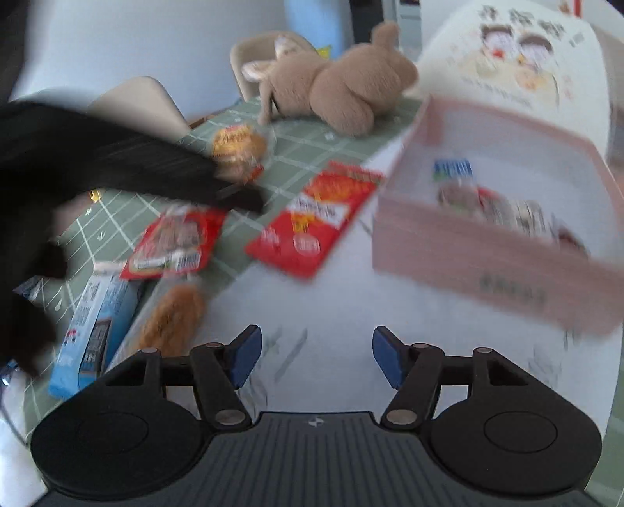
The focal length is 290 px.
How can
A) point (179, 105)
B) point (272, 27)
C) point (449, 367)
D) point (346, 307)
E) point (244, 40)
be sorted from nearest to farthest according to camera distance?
1. point (449, 367)
2. point (346, 307)
3. point (244, 40)
4. point (179, 105)
5. point (272, 27)

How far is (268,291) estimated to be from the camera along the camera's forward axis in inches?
8.11

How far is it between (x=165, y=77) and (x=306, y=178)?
1852 millimetres

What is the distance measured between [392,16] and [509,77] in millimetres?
4034

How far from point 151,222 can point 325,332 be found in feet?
0.786

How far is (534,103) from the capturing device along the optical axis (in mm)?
248

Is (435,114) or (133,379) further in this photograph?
(435,114)

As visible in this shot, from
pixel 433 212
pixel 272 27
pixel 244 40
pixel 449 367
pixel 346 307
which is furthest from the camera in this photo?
pixel 272 27

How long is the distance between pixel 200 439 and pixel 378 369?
0.424ft

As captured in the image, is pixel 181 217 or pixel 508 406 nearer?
pixel 508 406

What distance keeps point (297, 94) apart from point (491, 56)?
29.0 cm

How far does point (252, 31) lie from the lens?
1.684 meters

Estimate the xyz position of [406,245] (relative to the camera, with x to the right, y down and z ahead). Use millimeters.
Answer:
(56, -10, 171)

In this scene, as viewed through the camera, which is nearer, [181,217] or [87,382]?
[87,382]

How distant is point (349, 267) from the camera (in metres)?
0.209

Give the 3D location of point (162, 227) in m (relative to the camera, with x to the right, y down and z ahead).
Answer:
(-0.140, -0.031, 0.240)

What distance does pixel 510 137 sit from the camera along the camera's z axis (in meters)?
0.234

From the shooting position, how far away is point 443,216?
0.465ft

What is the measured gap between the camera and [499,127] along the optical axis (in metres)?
0.235

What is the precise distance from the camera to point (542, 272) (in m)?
0.127

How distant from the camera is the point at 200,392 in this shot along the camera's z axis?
6.4 cm

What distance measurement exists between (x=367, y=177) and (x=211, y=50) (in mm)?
2055

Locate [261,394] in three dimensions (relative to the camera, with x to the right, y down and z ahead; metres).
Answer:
(-0.032, 0.079, 0.158)
